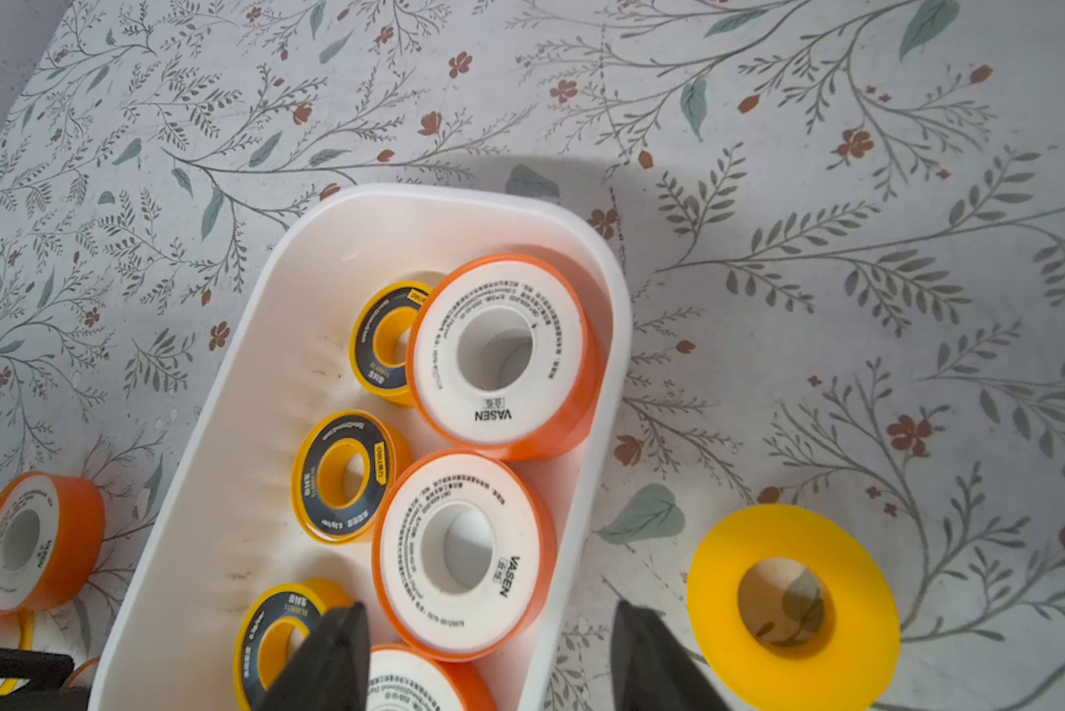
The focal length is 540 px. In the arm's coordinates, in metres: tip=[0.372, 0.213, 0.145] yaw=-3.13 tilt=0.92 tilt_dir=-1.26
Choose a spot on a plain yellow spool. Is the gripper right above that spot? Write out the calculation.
Plain yellow spool: at (811, 684)
Spot straight below the gripper: (614, 610)
Offset right in the picture ≈ 0.060 m
Offset up in the picture ≈ -0.016 m
Picture right, in the arm's axes = (cos(yaw), sin(yaw)) = (cos(-3.13), sin(-3.13)) = (-1.000, -0.012)
Picture up, in the arm's axes = (-sin(yaw), cos(yaw)) = (0.012, -1.000)
Move = offset right · picture right + offset up · picture up = 0.060 · (-1.000, -0.012) + (-0.016) · (0.012, -1.000) = (-0.060, 0.015) m
New position = tip + move = (0.372, 0.213) + (-0.060, 0.015) = (0.312, 0.228) m
Distance to move = √((-0.060)² + 0.015²) = 0.062 m
Lined up (within 0.02 m)? 0.062 ≥ 0.02, so no
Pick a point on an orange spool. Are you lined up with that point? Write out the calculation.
Orange spool: at (42, 527)
Spot straight below the gripper: (614, 610)
Offset right in the picture ≈ -0.315 m
Offset up in the picture ≈ 0.034 m
Picture right, in the arm's axes = (cos(yaw), sin(yaw)) = (cos(-3.13), sin(-3.13)) = (-1.000, -0.012)
Picture up, in the arm's axes = (-sin(yaw), cos(yaw)) = (0.012, -1.000)
Move = offset right · picture right + offset up · picture up = -0.315 · (-1.000, -0.012) + 0.034 · (0.012, -1.000) = (0.315, -0.030) m
New position = tip + move = (0.372, 0.213) + (0.315, -0.030) = (0.687, 0.183) m
Distance to move = √(0.315² + (-0.030)²) = 0.316 m
Lined up (within 0.02 m)? 0.316 ≥ 0.02, so no
